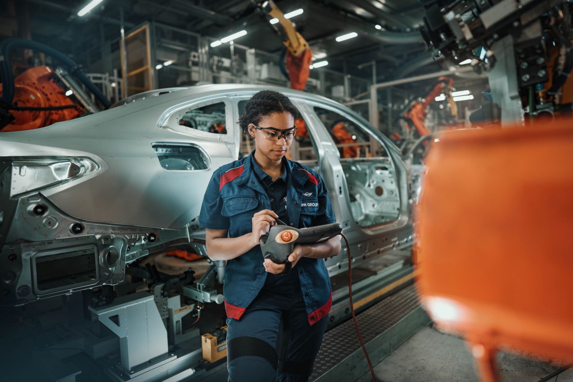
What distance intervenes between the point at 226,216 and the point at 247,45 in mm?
12686

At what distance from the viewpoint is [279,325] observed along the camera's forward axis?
4.96ft

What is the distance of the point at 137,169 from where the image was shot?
1.87 m

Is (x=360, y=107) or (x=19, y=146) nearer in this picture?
(x=19, y=146)

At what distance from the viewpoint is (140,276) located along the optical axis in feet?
9.74

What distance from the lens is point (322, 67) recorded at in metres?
15.0

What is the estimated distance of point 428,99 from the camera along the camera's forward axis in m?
10.6

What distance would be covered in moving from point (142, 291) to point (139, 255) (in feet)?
1.01

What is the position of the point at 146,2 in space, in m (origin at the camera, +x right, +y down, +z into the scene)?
(-3.35, -4.53, 8.61)

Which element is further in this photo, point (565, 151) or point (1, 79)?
point (1, 79)

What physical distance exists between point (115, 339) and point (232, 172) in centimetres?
167

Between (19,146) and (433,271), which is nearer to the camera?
(433,271)

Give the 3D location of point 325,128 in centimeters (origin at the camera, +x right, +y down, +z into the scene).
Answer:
(34, -54, 314)

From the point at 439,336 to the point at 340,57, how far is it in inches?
517

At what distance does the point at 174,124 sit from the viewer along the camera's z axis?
7.32ft

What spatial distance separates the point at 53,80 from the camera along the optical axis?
580cm

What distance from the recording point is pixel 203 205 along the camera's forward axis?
1582 mm

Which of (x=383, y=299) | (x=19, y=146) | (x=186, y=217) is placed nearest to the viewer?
(x=19, y=146)

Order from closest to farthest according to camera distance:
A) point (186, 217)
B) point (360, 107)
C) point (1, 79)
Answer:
point (186, 217), point (1, 79), point (360, 107)

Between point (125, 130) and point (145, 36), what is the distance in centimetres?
794

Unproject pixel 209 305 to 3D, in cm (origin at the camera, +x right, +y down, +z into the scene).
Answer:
(-71, 105, 329)

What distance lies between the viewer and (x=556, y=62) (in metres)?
2.79

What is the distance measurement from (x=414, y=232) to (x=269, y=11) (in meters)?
4.74
